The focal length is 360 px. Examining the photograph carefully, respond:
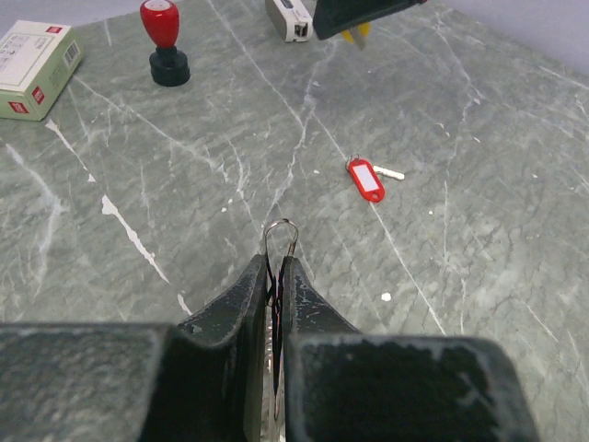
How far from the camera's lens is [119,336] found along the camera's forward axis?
3.4cm

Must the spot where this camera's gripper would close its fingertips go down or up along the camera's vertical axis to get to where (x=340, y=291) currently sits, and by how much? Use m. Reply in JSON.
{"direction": "down", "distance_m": 0.031}

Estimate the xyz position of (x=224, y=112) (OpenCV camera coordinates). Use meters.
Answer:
(-0.071, -0.114, 0.370)

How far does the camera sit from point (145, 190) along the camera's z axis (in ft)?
0.991

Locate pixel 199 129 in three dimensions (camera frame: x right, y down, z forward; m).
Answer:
(-0.092, -0.092, 0.352)

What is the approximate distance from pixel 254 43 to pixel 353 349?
1.604ft

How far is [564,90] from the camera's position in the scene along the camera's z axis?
463mm

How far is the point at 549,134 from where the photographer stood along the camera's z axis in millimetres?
403

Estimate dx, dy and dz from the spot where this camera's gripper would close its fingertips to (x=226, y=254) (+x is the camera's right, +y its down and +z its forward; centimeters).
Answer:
(-5.2, 0.5, 12.4)

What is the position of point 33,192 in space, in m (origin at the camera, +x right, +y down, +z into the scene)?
(-0.211, -0.025, 0.289)

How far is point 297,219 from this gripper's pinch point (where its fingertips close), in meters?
0.152

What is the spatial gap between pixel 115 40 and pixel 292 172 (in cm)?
29.1

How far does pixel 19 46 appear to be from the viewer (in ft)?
1.121

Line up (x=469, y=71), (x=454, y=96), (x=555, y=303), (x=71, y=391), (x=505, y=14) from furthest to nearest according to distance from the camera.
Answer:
(x=505, y=14), (x=469, y=71), (x=454, y=96), (x=555, y=303), (x=71, y=391)

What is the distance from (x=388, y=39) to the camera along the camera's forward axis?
0.496 meters

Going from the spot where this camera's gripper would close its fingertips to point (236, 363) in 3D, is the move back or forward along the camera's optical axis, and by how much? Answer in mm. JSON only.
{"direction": "back", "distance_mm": 97}

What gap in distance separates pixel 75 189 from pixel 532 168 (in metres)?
0.432

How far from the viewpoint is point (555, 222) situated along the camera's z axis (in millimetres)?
326

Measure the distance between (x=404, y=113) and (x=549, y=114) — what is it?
187 millimetres

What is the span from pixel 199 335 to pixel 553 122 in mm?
497

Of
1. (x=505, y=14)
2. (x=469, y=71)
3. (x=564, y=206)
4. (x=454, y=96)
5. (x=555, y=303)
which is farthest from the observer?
(x=505, y=14)

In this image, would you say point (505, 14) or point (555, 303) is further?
point (505, 14)

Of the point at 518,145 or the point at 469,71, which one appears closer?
the point at 518,145

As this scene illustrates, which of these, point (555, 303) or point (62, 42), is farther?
point (62, 42)

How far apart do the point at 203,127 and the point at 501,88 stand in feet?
1.219

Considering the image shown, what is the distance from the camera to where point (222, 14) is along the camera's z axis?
492 mm

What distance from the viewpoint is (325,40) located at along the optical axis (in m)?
0.476
